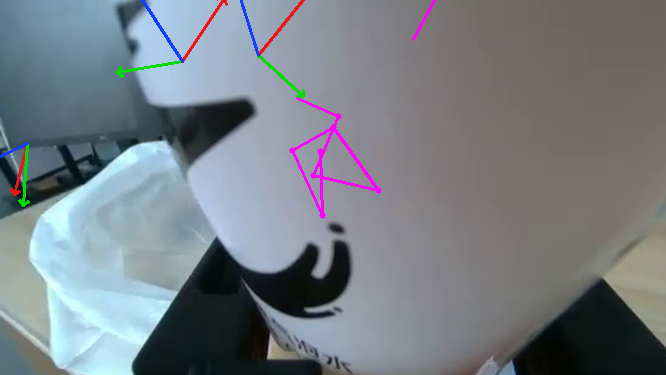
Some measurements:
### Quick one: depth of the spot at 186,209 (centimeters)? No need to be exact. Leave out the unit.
53

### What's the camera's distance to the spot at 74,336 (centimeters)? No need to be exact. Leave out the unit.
37

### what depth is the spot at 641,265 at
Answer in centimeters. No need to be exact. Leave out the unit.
34

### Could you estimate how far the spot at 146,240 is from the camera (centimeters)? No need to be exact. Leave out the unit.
49

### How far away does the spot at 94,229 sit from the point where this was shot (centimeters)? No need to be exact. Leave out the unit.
43

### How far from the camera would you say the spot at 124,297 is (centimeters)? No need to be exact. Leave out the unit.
40

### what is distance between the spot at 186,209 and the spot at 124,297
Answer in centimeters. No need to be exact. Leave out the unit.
16

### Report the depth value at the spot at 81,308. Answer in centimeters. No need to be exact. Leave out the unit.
38

